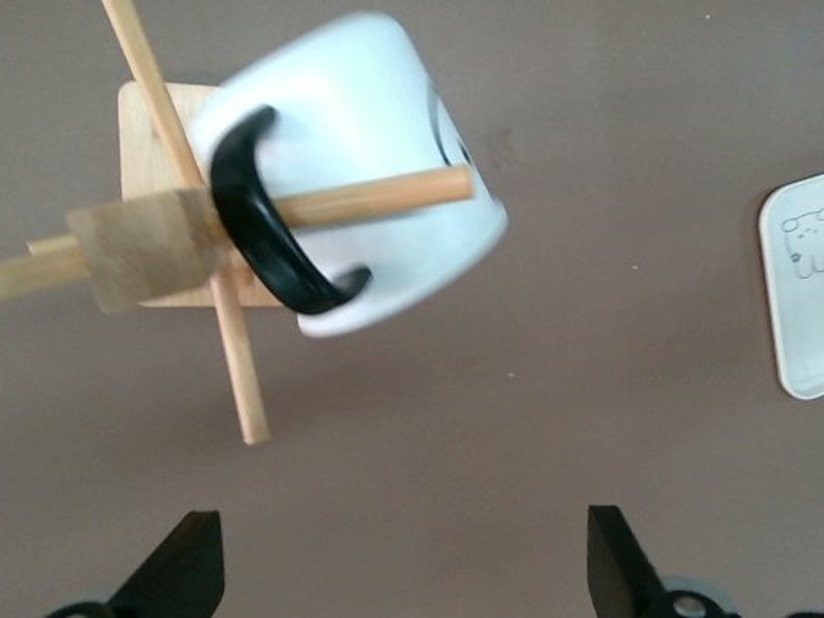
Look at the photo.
Would the gripper have to move left or right to meet the white cup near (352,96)? Reply in plain English.

Left, that's it.

Left or right of the claw is the black handle? Reply in plain English.

Confirmed: left.

by how far is the white cup above or below the gripper axis in the wrist cam image
Reply in plain English.

12.1 centimetres up relative to the gripper axis.

Quick one: in the hand's frame, is the black handle up or down from the tool line, and how far? Reply in plain English.

Around 8.1 centimetres up, I think.

What is the remaining forward travel for the fingers to reach the white cup? Reply in plain English.

Approx. 4.7 centimetres.

How far forward along the tool axis does the black handle sit relative to the gripper's fingertips? Reply in plain English.

0.9 centimetres from the fingertips.

